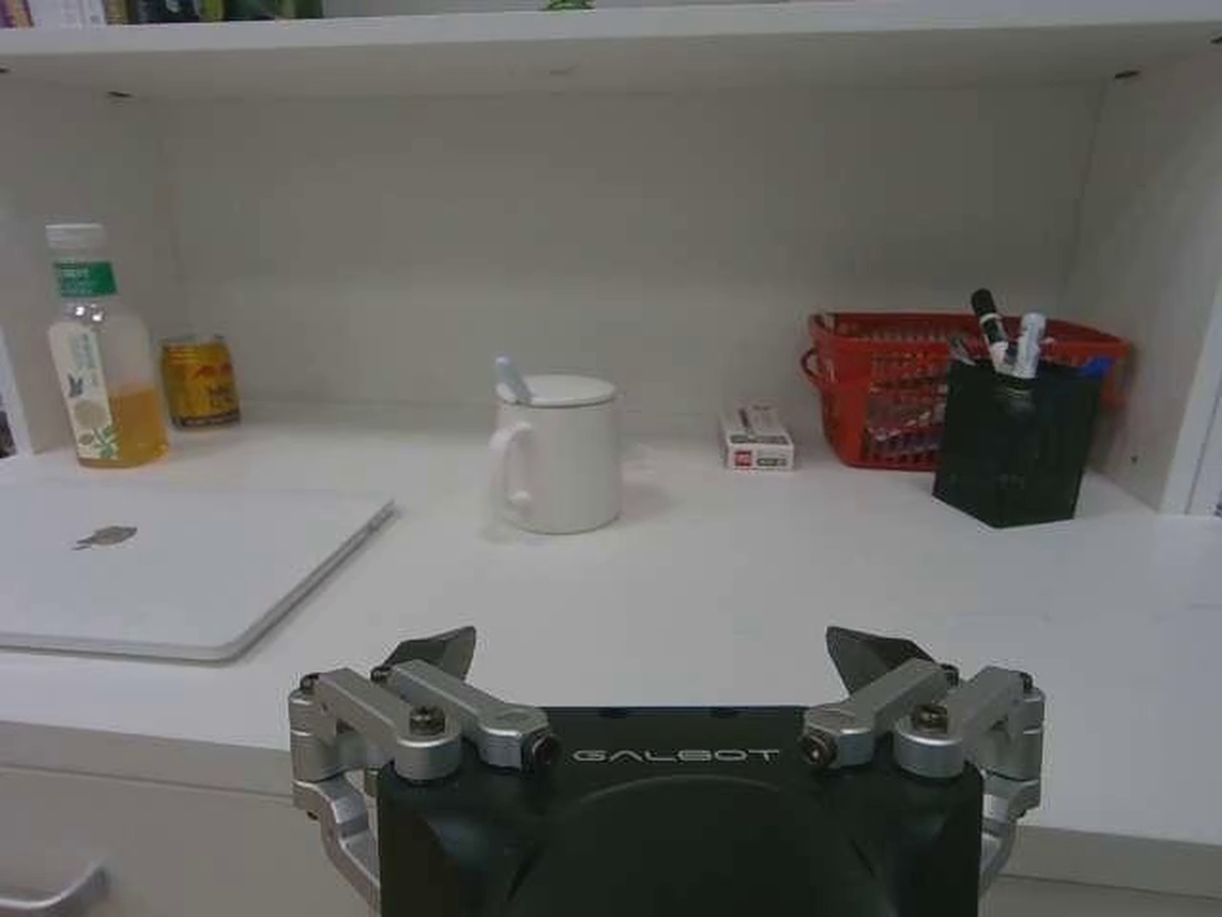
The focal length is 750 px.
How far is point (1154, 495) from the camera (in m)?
0.57
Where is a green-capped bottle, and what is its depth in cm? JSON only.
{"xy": [96, 354], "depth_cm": 61.3}
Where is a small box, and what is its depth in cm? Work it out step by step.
Pixel: (758, 442)
Edge pixels: (722, 438), (791, 438)
Span in the image = 791 - 722 = 69 px
Actual span: about 6.0 cm
Depth = focal length * actual span / span in the image = 750 * 6.0 / 69 = 65.2 cm
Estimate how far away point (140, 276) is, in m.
0.79
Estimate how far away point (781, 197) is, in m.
0.74
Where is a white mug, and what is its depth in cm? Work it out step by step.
Pixel: (558, 451)
Edge pixels: (555, 375), (555, 533)
Span in the image = 533 - 375 = 158 px
Actual span: about 11.1 cm
Depth = focal length * actual span / span in the image = 750 * 11.1 / 158 = 52.7 cm
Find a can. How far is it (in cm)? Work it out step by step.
Pixel: (197, 379)
Edge pixels: (191, 336), (206, 425)
Span in the image = sqrt((206 - 191)^2 + (425 - 336)^2) = 90 px
Actual span: about 8.8 cm
Depth = focal length * actual span / span in the image = 750 * 8.8 / 90 = 73.3 cm
